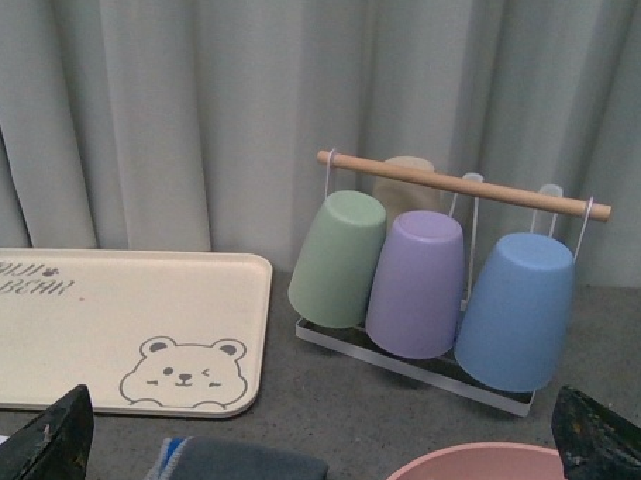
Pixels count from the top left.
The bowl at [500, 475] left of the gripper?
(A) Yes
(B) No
B
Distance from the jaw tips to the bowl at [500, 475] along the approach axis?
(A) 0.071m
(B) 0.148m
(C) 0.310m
B
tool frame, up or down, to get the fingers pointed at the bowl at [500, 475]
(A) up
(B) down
B
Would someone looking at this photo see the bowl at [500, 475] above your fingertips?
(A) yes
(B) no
B
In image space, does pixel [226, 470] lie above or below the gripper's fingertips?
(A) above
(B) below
B
